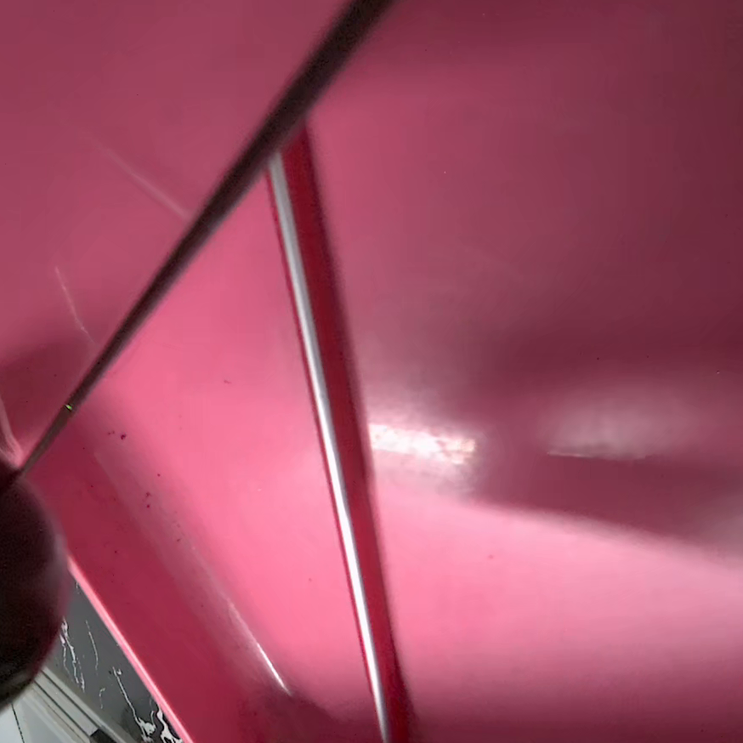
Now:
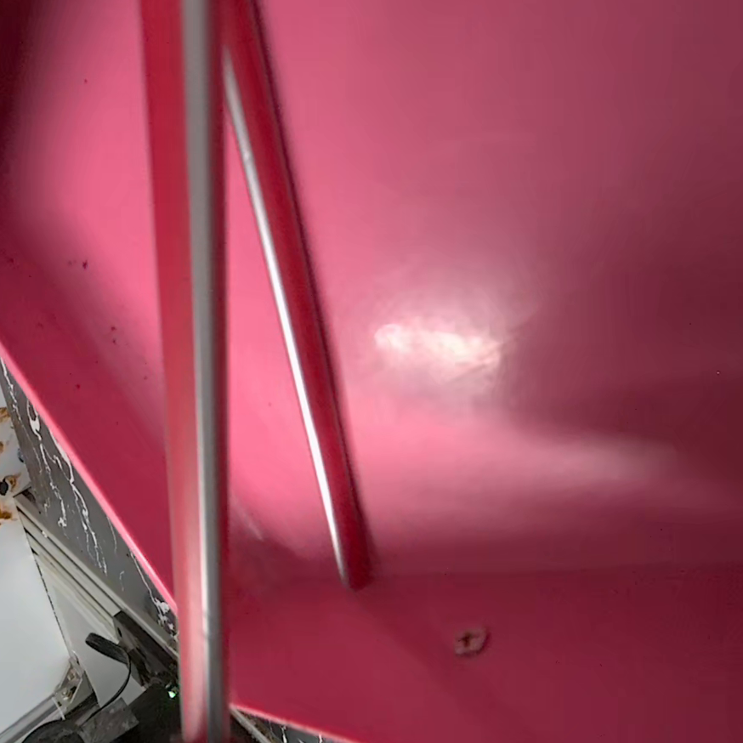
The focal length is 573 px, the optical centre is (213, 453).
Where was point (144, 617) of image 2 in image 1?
[122, 734]
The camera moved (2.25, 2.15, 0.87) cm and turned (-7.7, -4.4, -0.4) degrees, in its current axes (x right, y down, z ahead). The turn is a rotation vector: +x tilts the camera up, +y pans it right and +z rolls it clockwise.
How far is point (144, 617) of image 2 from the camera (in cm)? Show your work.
Same point in image 1: (122, 734)
Lens distortion: small, but non-square pixels can throw off triangulation
Estimated depth ≈ 48.8 cm
